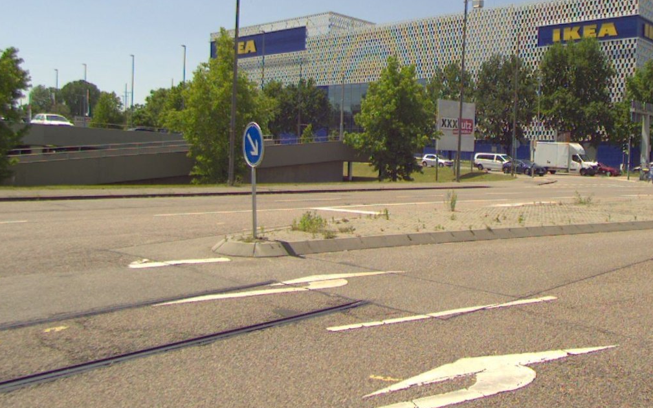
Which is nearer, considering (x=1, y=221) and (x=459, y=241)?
(x=459, y=241)

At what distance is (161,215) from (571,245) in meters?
8.33

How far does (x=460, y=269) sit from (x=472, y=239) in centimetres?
280

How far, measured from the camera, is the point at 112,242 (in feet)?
32.2

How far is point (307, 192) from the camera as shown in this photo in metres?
23.5

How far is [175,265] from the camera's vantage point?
26.8 ft

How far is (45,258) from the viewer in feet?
27.4

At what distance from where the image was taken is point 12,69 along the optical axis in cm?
2662

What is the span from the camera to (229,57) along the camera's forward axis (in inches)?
1331

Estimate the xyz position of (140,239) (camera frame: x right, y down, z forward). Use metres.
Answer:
(-2.84, 0.52, 10.03)

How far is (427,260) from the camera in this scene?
876 cm

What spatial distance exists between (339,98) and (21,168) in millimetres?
46524

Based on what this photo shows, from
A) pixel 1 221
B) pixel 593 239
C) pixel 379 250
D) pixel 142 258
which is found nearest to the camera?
pixel 142 258

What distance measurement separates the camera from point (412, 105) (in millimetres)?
42003

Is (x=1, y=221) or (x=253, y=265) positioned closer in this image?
(x=253, y=265)

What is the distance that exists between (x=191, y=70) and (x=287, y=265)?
26.7 meters

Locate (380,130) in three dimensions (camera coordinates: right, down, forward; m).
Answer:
(3.63, -4.66, 41.84)

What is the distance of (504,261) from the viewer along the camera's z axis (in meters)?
8.78

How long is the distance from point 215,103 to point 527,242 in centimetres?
2386

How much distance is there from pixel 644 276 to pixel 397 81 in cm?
3387

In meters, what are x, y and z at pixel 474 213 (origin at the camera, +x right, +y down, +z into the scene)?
(3.11, 0.18, 13.26)

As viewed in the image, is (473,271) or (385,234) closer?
(473,271)

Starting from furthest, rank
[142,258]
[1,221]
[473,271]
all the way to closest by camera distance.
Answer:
[1,221] → [142,258] → [473,271]
